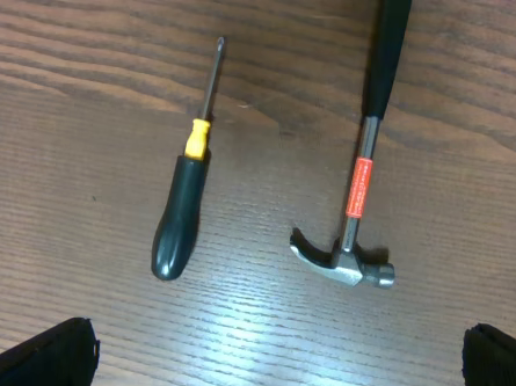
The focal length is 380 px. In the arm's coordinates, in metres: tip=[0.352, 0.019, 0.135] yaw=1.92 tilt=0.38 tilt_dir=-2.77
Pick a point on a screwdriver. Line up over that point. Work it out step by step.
Screwdriver: at (174, 242)
Spot straight below the gripper: (281, 245)
Offset right in the picture: about -0.064 m
Offset up in the picture: about 0.003 m
Picture right, in the arm's axes = (cos(yaw), sin(yaw)) = (cos(1.92), sin(1.92)) = (-0.342, 0.940)
Picture up, in the arm's axes = (-sin(yaw), cos(yaw)) = (-0.940, -0.342)
Move = offset right * picture right + offset up * picture up = -0.064 * (-0.342, 0.940) + 0.003 * (-0.940, -0.342) = (0.019, -0.061) m
New position = tip + move = (0.352, 0.019) + (0.019, -0.061) = (0.371, -0.042) m
Length of the move = sqrt(0.019^2 + (-0.061)^2) = 0.064 m
Lined up before the move (within 0.02 m)? 0.064 >= 0.02, so no
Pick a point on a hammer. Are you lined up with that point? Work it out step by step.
Hammer: at (341, 266)
Spot straight below the gripper: (281, 245)
Offset right in the picture: about 0.036 m
Offset up in the picture: about -0.010 m
Picture right, in the arm's axes = (cos(yaw), sin(yaw)) = (cos(1.92), sin(1.92)) = (-0.342, 0.940)
Picture up, in the arm's axes = (-sin(yaw), cos(yaw)) = (-0.940, -0.342)
Move = offset right * picture right + offset up * picture up = 0.036 * (-0.342, 0.940) + (-0.010) * (-0.940, -0.342) = (-0.003, 0.037) m
New position = tip + move = (0.352, 0.019) + (-0.003, 0.037) = (0.349, 0.056) m
Length of the move = sqrt((-0.003)^2 + 0.037^2) = 0.037 m
Lined up (within 0.02 m)? 0.037 >= 0.02, so no
